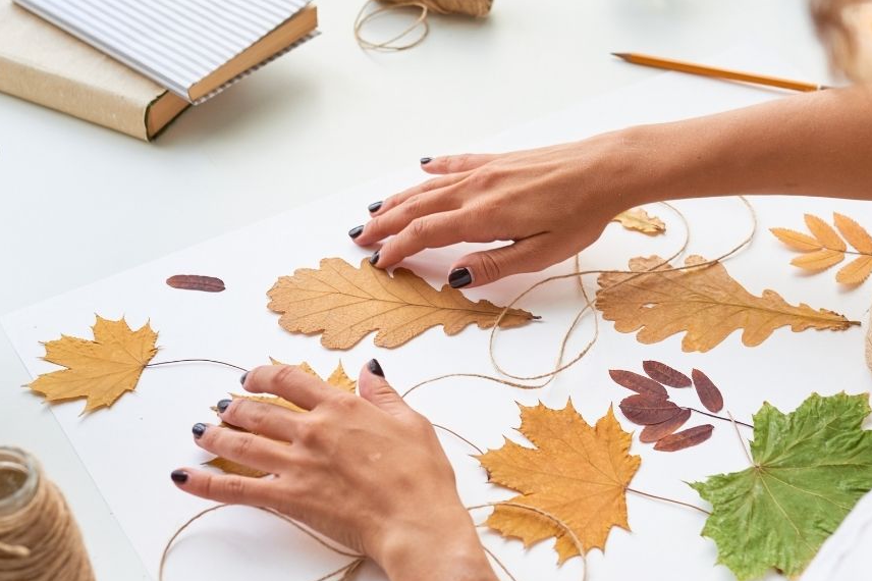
the yellow pencil span = 16 cm
